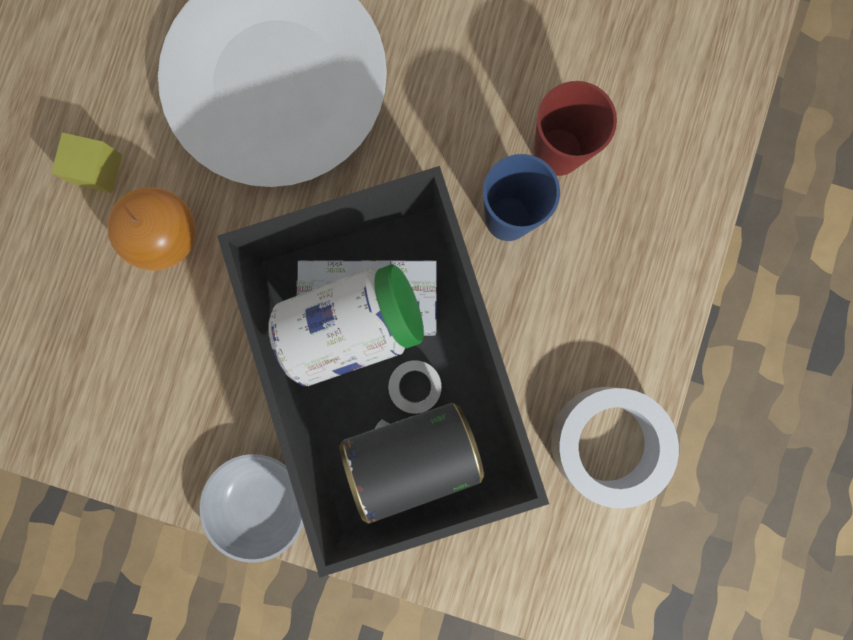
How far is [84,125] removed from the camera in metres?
0.73

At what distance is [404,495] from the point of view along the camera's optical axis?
1.898ft

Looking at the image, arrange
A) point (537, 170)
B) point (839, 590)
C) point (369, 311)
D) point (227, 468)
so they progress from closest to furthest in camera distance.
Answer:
point (369, 311) < point (537, 170) < point (227, 468) < point (839, 590)

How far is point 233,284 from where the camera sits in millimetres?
596

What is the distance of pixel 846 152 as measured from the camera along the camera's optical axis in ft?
4.45

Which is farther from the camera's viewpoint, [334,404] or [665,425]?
[334,404]

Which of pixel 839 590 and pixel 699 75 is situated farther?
pixel 839 590

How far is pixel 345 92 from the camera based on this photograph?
723mm

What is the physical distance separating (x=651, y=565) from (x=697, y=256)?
0.80 m

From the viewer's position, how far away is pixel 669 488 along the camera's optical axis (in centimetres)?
131.6

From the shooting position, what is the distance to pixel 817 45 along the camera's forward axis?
1370mm

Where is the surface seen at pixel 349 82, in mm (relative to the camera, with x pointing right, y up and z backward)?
(-80, 245, -723)

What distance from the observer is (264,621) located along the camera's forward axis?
1.31 metres

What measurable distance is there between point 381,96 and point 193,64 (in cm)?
19.9

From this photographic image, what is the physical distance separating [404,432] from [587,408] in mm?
183

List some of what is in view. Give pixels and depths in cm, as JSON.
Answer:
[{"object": "cup", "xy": [519, 195], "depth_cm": 70.3}, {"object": "cube", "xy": [87, 163], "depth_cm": 68.5}]

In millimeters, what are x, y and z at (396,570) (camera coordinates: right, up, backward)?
(-30, -249, -696)

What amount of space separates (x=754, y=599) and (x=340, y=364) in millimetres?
1110
